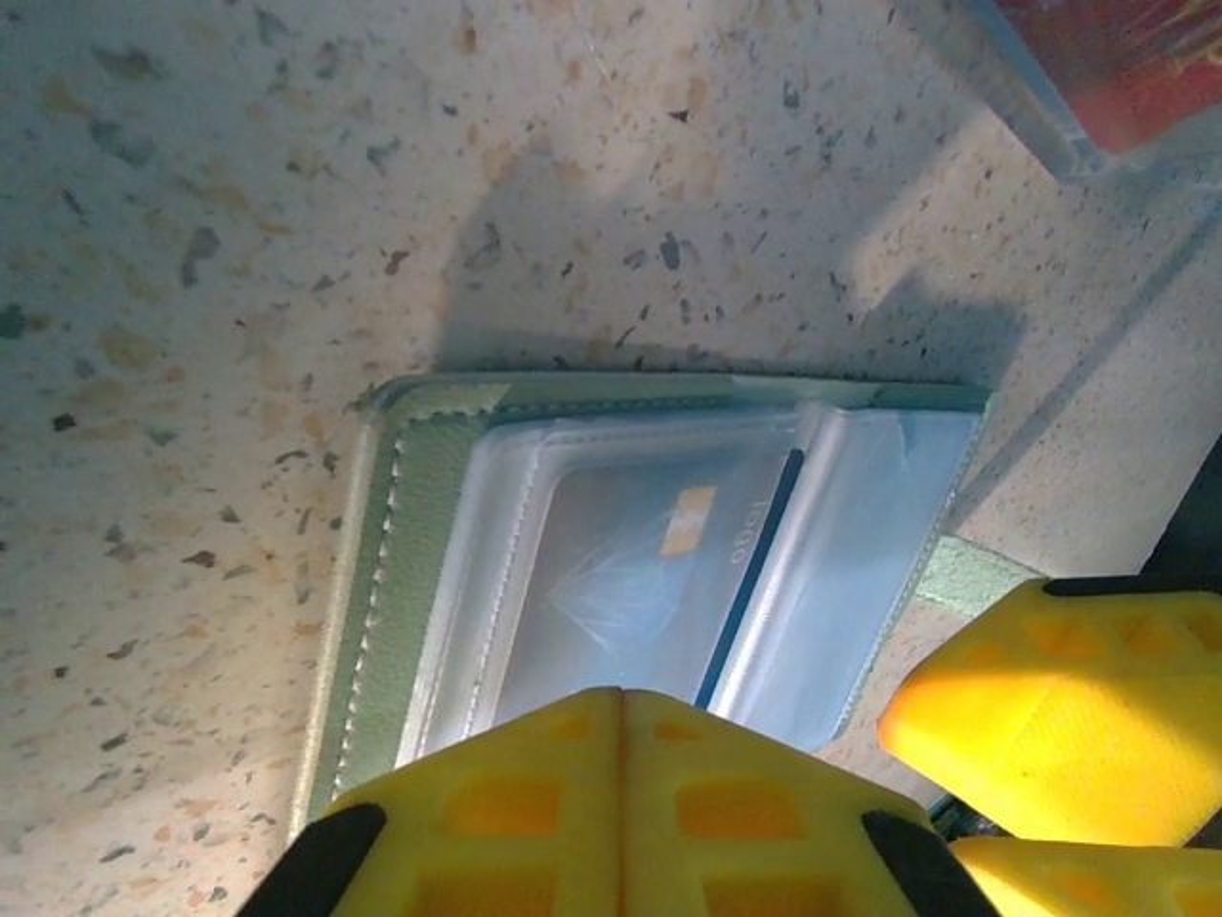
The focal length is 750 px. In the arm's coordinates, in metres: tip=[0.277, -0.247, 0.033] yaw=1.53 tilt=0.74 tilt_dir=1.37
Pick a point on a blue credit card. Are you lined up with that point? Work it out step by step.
Blue credit card: pixel (640, 574)
Spot straight below the gripper: (557, 669)
Gap right in the picture ~ 0.015 m
Gap up in the picture ~ 0.009 m
Picture right, in the arm's axes = (cos(yaw), sin(yaw)) = (cos(1.53), sin(1.53)) = (0.041, 0.999)
Picture up, in the arm's axes = (-sin(yaw), cos(yaw)) = (-0.999, 0.041)
Move = gap right * picture right + gap up * picture up = 0.015 * (0.041, 0.999) + 0.009 * (-0.999, 0.041) = (-0.008, 0.015) m
Goal = tip + move = (0.277, -0.247) + (-0.008, 0.015) = (0.269, -0.232) m
Length of the move = sqrt((-0.008)**2 + 0.015**2) = 0.017 m
Lined up (within 0.02 m)? 0.017 < 0.02, so yes
